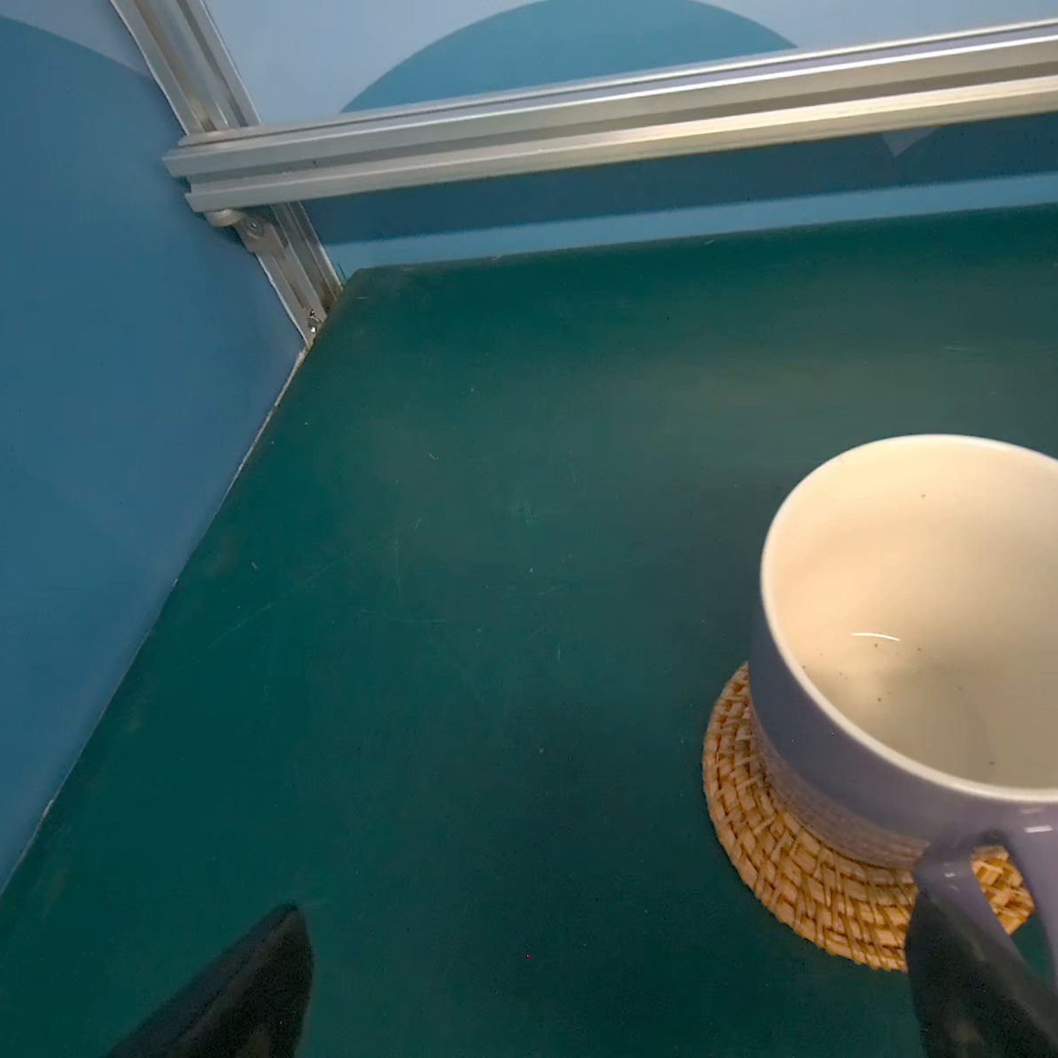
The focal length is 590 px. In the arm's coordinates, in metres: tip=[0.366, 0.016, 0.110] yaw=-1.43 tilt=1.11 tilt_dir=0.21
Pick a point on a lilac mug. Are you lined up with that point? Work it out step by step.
Lilac mug: at (979, 643)
Where the gripper would land if it went straight down: (644, 982)
Offset right in the image ~ 0.105 m
Offset up in the image ~ 0.074 m
Image right, in the arm's axes = (cos(yaw), sin(yaw)) = (cos(-1.43), sin(-1.43)) = (0.140, -0.990)
Image up, in the arm's axes = (-sin(yaw), cos(yaw)) = (0.990, 0.140)
Move = offset right * image right + offset up * image up = 0.105 * (0.140, -0.990) + 0.074 * (0.990, 0.140) = (0.088, -0.094) m
Goal = tip + move = (0.366, 0.016) + (0.088, -0.094) = (0.454, -0.078) m
Distance to move = sqrt(0.088**2 + (-0.094)**2) = 0.129 m
Lined up (within 0.02 m)? 0.129 >= 0.02, so no
